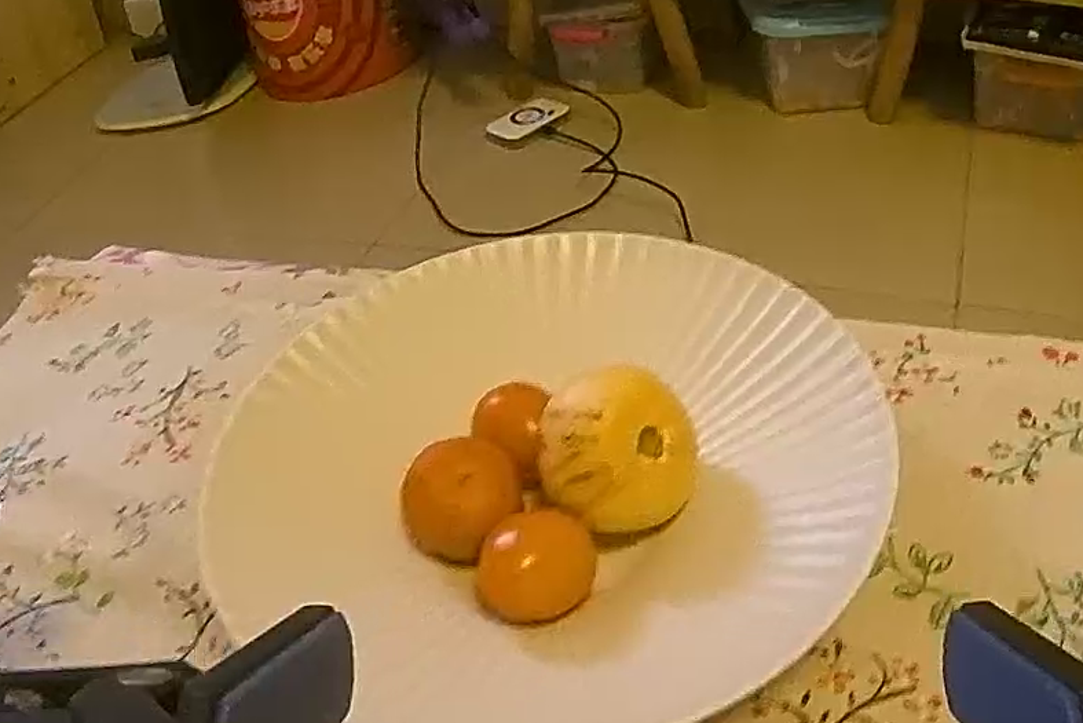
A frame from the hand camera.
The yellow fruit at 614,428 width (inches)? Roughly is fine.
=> 2 in
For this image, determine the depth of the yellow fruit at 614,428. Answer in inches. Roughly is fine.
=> 12 in
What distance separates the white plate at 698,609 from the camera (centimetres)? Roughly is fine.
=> 28 cm
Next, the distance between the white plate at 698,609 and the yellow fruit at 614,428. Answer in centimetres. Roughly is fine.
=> 6 cm
